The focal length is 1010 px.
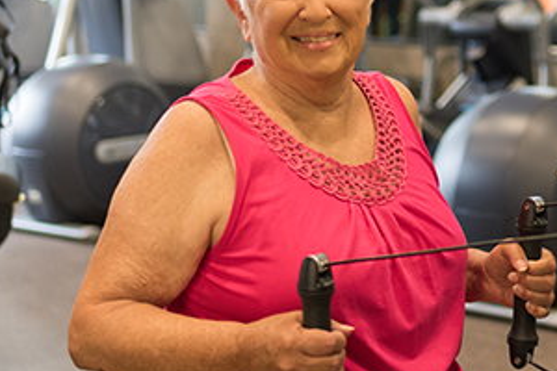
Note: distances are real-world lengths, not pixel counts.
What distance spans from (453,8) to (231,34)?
1.66 meters

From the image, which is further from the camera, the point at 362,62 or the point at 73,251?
the point at 362,62

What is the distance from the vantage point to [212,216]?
1.13 m

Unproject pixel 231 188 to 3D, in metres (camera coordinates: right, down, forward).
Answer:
(-0.05, 0.00, 1.15)

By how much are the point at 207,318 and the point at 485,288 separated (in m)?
0.42

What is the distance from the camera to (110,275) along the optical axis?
109 cm

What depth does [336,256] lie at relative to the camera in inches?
44.7

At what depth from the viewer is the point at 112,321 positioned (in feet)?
3.52

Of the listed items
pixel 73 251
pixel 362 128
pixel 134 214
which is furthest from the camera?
pixel 73 251

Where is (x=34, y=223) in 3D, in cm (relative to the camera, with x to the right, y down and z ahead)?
(-108, 17, 457)

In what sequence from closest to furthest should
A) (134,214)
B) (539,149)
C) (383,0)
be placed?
(134,214)
(539,149)
(383,0)

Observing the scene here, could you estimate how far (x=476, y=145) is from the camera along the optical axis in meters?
3.25

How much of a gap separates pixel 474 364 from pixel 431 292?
1694 millimetres

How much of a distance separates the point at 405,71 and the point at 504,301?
18.2ft

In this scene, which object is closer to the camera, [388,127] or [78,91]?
[388,127]

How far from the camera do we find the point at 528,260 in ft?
4.00

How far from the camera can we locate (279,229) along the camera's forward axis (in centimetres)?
114

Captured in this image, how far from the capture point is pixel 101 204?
4.37m

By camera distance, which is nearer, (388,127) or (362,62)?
(388,127)

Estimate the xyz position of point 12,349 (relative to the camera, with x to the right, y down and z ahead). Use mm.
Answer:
(-794, 492, 3096)

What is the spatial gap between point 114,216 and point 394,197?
1.14ft

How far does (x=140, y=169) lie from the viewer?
1.12 meters

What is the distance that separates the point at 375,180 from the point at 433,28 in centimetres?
453
